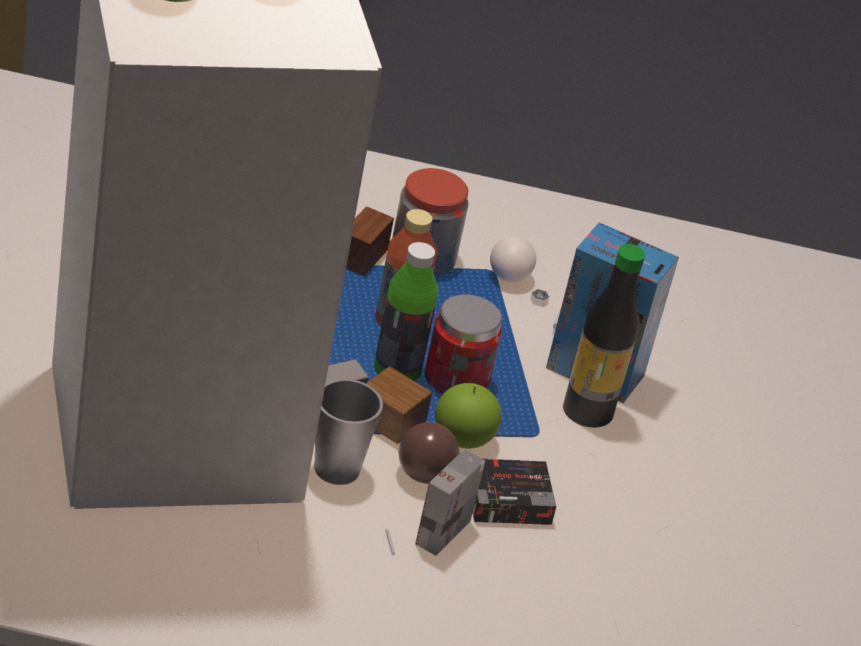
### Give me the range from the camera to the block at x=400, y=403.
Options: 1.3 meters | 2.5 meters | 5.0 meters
2.5 meters

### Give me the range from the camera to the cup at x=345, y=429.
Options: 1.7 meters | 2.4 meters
2.4 meters

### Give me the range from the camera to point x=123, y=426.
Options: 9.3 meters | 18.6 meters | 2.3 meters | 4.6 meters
2.3 meters

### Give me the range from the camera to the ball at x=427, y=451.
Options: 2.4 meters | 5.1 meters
2.4 meters

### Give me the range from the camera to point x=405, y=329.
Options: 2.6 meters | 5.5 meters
2.6 meters

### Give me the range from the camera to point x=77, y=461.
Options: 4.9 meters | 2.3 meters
2.3 meters

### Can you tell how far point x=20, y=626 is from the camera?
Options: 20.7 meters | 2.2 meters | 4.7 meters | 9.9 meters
2.2 meters

